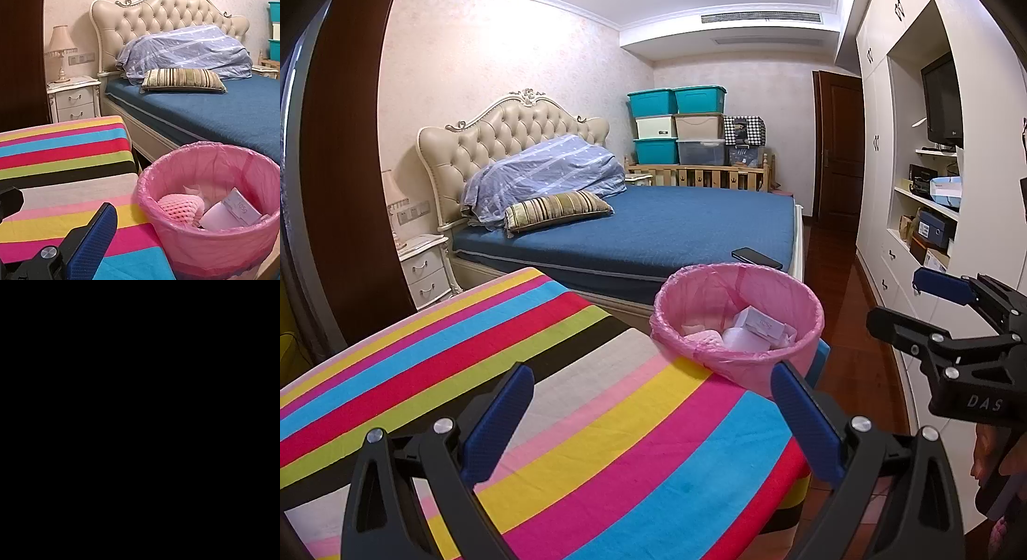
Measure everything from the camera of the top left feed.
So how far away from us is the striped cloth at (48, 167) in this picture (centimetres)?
about 44.9 centimetres
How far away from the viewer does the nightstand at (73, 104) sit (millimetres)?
about 1822 millimetres
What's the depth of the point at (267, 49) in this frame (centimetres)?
about 302.7 centimetres
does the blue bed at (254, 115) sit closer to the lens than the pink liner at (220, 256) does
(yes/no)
no
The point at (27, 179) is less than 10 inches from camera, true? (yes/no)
no
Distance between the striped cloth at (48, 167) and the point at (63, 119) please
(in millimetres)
about 1459 millimetres
